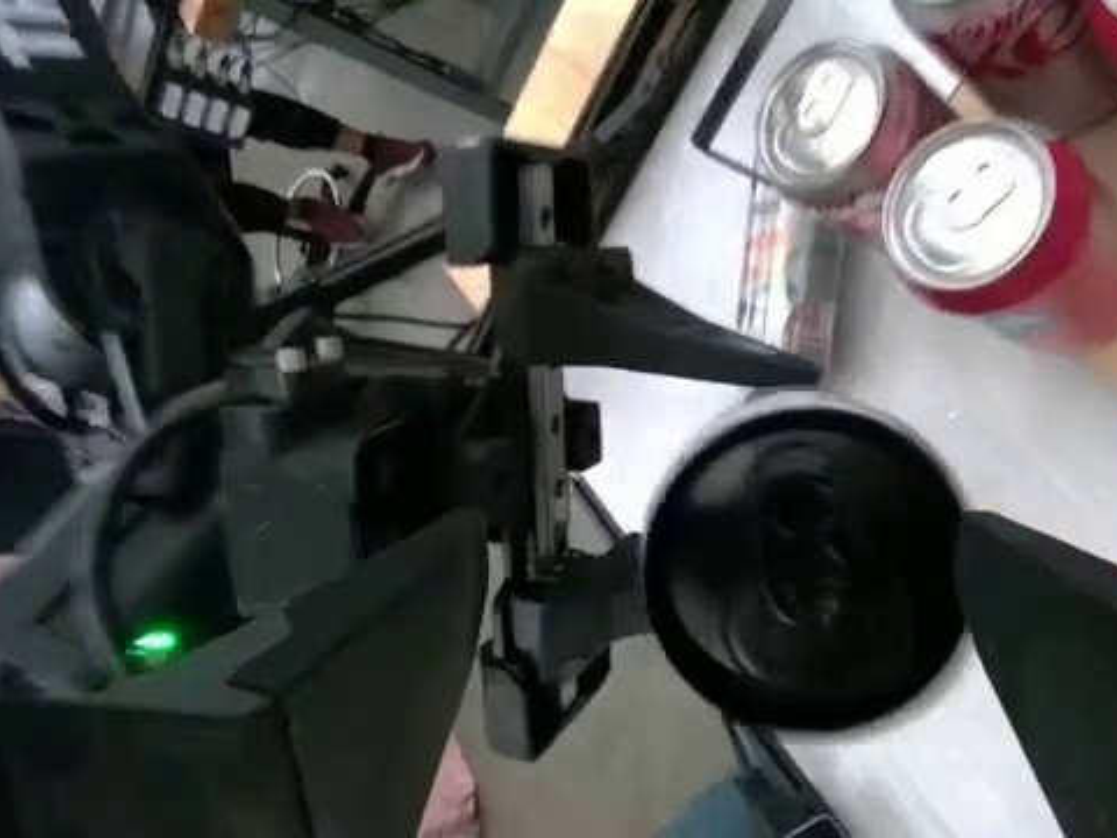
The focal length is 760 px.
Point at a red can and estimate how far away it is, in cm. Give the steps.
Location: (1020, 252)
Edges: (986, 319), (1064, 142)
Size in the image = √((1064 - 986)² + (319 - 142)²) = 193 px
Real size ≈ 5.6 cm
Distance = focal length · real size / size in the image = 760 · 5.6 / 193 = 22.1 cm
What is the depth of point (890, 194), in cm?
25.2
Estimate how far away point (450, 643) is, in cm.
8.7
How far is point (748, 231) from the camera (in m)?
0.428
